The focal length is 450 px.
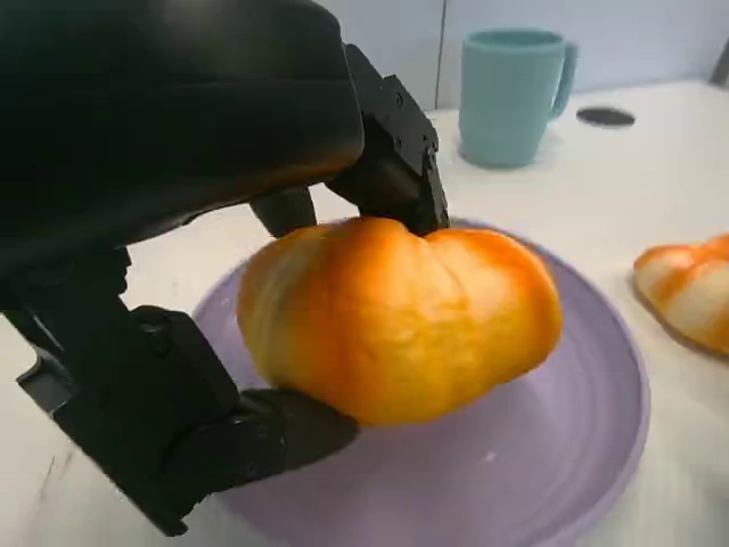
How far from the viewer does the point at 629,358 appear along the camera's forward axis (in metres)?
0.185

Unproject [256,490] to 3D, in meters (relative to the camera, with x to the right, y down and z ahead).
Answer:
(-0.040, 0.076, 0.157)

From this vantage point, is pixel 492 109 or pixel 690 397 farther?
pixel 492 109

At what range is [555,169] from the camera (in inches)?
13.84

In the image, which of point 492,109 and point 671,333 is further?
point 492,109

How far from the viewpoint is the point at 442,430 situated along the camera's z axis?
0.601 ft

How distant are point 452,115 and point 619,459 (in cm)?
37.0

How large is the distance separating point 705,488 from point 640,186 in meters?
0.227

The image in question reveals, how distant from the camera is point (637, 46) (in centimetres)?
45.4

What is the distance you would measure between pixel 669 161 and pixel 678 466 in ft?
0.889

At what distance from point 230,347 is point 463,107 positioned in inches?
10.11

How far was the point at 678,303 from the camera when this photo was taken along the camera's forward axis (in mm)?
213

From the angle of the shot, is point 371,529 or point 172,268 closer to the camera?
point 371,529

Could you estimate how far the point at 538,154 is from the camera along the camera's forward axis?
374mm

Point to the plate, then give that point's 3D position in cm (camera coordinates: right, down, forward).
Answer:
(592, 456), at (8.1, 6.7, 16.3)

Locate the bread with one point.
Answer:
(398, 313)

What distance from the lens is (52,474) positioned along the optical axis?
0.587ft

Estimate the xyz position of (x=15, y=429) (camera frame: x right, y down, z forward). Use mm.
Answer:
(-157, 68, 197)

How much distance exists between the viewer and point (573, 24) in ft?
1.393
